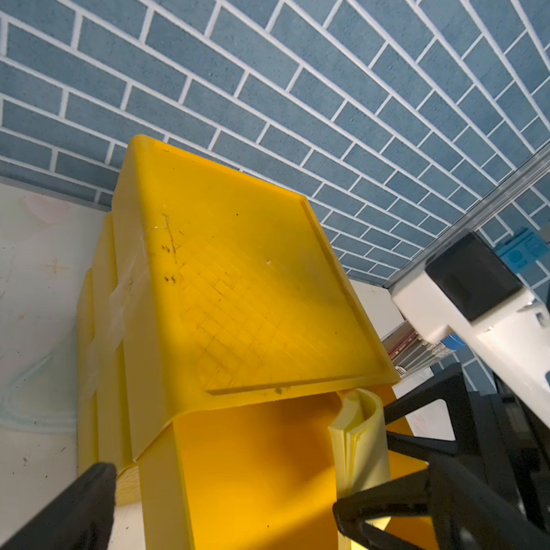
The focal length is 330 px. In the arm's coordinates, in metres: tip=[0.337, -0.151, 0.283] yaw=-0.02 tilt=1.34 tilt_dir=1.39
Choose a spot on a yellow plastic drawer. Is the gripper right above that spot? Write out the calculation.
Yellow plastic drawer: pixel (241, 324)
Where the gripper would land: (161, 529)
Offset right in the image ≈ 0.014 m
Offset up in the image ≈ 0.092 m
Image right, in the arm's axes = (cos(yaw), sin(yaw)) = (cos(-0.02), sin(-0.02)) = (1.000, -0.020)
Image up, in the arm's axes = (-sin(yaw), cos(yaw)) = (0.020, 1.000)
Move = offset right × image right + offset up × image up = 0.014 × (1.000, -0.020) + 0.092 × (0.020, 1.000) = (0.016, 0.092) m
Goal = tip + move = (0.337, -0.151) + (0.016, 0.092) = (0.353, -0.059) m
Length of the move = √(0.016² + 0.092²) = 0.093 m
Lined up (within 0.02 m)? 0.093 ≥ 0.02, so no
